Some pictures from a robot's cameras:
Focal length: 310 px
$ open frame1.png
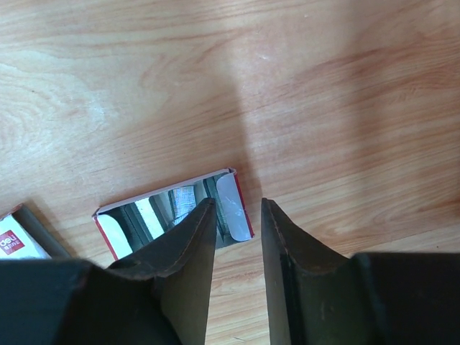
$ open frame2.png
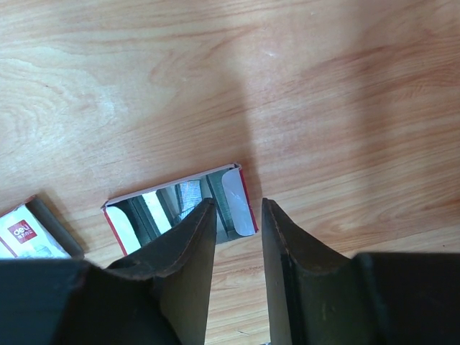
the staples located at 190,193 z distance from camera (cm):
16
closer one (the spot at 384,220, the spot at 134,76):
spot at 134,76
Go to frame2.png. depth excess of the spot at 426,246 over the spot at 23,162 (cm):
3
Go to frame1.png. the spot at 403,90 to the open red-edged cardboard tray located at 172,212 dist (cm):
13
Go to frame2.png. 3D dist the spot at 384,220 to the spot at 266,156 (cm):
8
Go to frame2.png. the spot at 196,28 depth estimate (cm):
14
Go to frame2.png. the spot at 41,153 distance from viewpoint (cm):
15
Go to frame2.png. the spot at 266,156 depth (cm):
16
